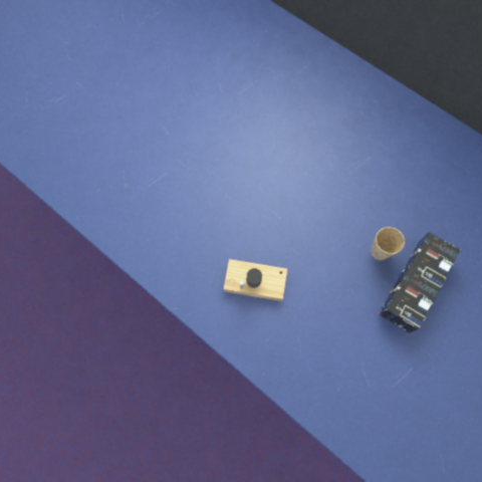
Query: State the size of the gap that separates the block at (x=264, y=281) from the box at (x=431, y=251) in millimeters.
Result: 216
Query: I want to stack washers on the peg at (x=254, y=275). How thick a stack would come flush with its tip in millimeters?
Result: 41
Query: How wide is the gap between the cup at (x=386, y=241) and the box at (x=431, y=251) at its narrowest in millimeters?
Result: 36
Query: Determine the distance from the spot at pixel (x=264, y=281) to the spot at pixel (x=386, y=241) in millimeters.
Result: 300
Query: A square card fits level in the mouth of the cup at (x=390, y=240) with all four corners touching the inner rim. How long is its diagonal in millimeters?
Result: 60
